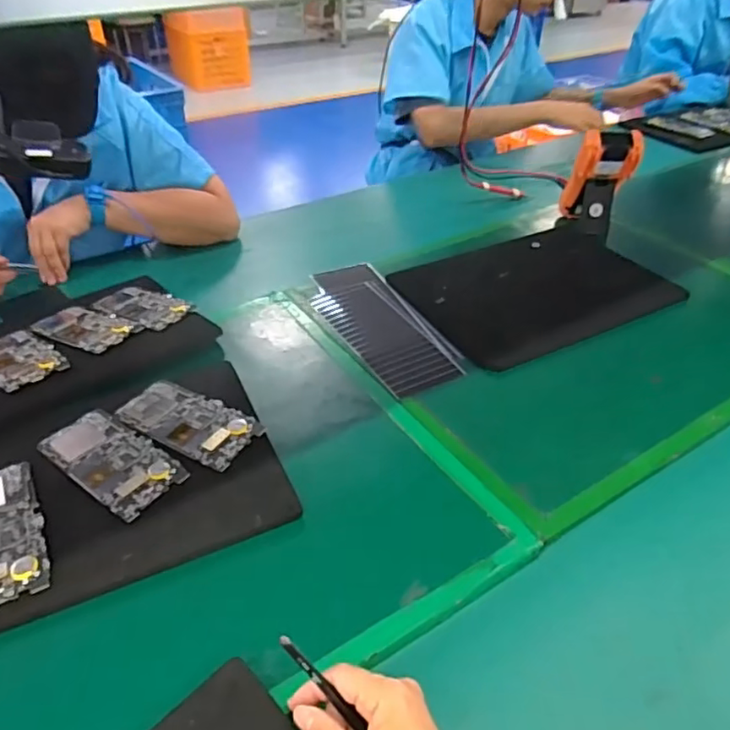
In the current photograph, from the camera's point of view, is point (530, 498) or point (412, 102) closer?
point (530, 498)

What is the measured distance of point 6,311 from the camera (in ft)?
2.74

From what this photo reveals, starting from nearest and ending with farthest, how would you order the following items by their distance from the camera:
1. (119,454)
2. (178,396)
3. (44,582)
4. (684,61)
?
(44,582), (119,454), (178,396), (684,61)

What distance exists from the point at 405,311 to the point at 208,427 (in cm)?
31.6

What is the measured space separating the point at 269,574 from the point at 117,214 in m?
0.65

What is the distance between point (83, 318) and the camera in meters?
0.77

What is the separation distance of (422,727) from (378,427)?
30.5 centimetres

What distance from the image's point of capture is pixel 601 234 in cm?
97.1

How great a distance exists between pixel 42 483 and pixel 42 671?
7.14 inches

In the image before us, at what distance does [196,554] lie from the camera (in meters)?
0.50

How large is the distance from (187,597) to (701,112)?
1.68m

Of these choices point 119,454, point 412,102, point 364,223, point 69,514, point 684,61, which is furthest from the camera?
point 684,61

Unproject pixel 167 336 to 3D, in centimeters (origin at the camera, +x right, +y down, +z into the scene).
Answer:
(-24.5, -3.5, 73.5)

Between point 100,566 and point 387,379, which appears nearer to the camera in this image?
point 100,566

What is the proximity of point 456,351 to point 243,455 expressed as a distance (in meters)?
0.29

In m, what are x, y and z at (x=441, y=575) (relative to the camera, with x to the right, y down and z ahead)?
(0.064, 0.176, 0.494)

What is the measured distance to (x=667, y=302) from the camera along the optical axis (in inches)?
31.38

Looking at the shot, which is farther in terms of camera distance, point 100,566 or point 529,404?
point 529,404

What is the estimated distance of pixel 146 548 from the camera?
19.68 inches

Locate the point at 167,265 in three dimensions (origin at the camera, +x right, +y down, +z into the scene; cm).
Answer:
(-31.6, -15.9, 94.8)

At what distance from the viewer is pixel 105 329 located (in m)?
0.74

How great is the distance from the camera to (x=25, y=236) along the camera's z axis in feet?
2.97

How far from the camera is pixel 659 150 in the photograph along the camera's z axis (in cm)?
138.4
